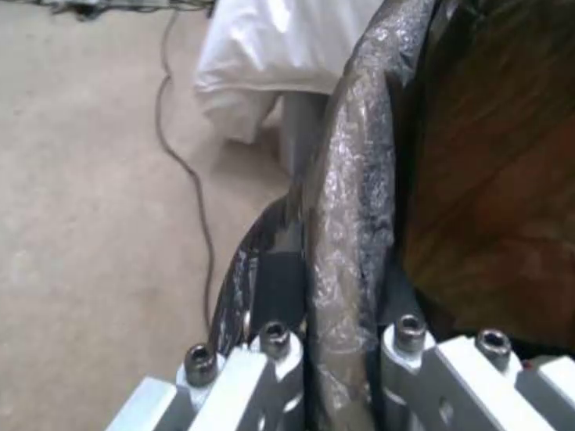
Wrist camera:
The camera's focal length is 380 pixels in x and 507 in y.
> From this vantage point, how far off is pixel [15, 0]? Roughly is fine.
Around 5 feet
> How far does pixel [190, 32] lie from the point of view of this shot? Roughly is fine.
Around 5 feet
> Which lies at a shorter distance from the camera: pixel [138, 83] or pixel [145, 252]?
Pixel [145, 252]
> distance camera pixel [121, 65]
Roughly is fine.
Around 4 feet
> Estimate the distance from the camera to pixel [172, 9]. Roughly is fine.
Around 5 feet
> Give me the depth of pixel [56, 103]. Roughly is fine.
Around 3 feet
